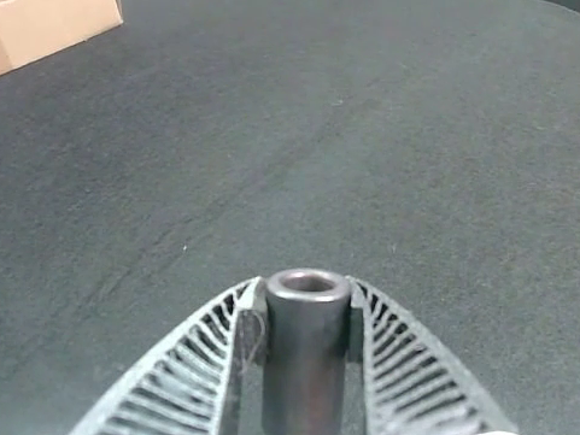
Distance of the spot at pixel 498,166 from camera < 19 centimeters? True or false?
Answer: False.
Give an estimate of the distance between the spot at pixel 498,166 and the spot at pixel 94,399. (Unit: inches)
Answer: 8.9 inches.
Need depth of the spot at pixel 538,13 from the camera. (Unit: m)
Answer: 0.401 meters.
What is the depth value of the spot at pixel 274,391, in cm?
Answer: 12.9 centimeters.
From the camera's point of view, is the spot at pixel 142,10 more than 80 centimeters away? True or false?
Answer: False.
